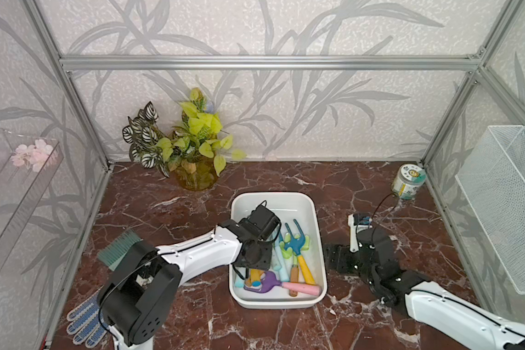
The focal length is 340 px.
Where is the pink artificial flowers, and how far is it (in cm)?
(34, 156), 78.2 cm
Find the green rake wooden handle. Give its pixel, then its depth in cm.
(288, 251), 97.1 cm
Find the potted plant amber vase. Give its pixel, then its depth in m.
(192, 154), 1.015 m
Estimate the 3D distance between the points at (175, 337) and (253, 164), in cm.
63.3
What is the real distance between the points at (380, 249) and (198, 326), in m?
0.50
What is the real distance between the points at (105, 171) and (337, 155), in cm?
86.4
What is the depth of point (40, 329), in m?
0.90
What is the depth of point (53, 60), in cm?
93.0
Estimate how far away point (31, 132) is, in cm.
87.4
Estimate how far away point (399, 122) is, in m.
1.16
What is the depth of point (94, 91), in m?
1.05
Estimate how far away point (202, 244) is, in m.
0.59
